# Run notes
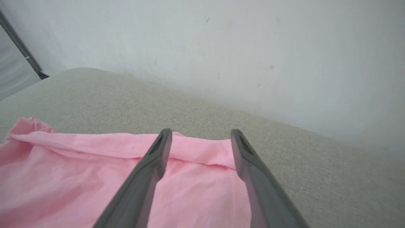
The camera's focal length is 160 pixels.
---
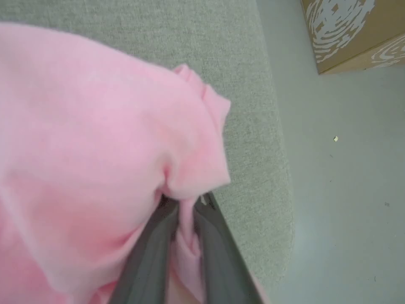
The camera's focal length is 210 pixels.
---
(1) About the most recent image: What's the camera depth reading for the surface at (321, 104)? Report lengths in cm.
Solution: around 54.9 centimeters
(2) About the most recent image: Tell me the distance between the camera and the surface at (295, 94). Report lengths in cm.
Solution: around 54.0 centimeters
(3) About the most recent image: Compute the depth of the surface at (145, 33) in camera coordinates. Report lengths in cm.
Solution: around 14.5 centimeters
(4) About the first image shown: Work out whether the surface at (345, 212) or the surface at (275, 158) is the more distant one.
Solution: the surface at (275, 158)
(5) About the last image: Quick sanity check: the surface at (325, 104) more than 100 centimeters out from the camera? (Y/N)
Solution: N
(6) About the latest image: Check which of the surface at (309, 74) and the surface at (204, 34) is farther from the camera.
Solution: the surface at (309, 74)
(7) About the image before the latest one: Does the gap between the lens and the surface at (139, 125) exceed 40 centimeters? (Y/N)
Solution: N
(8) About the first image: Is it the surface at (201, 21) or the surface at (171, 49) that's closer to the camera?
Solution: the surface at (201, 21)
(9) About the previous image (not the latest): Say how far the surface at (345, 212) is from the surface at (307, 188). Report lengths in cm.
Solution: around 3.5 centimeters
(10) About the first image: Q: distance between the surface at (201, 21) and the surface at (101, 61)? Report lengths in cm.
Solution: around 55.0 centimeters
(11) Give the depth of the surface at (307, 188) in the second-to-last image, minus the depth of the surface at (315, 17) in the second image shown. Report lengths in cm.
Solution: -42.8 centimeters
